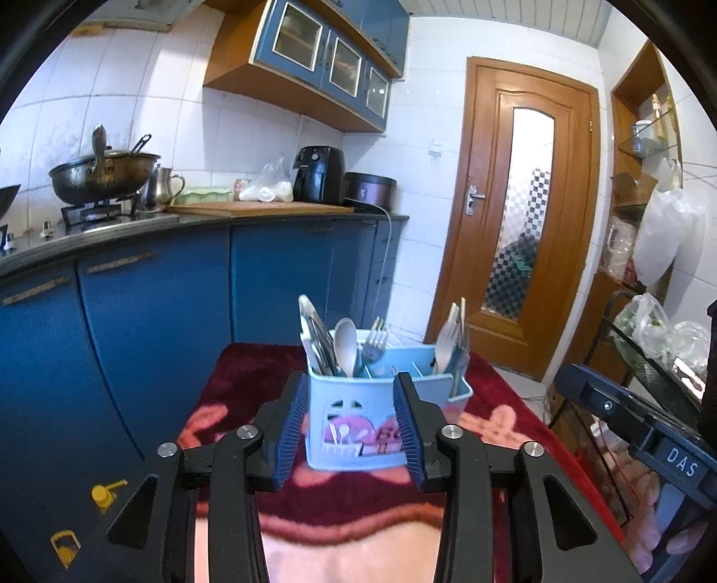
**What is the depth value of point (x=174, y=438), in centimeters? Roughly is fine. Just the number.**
58

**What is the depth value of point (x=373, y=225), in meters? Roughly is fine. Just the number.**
1.29

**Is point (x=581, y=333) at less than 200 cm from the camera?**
Yes.

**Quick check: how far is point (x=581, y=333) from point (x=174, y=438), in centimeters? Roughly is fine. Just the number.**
182

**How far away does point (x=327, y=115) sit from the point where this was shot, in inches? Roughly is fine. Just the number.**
50

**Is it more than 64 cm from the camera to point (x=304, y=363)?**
No.

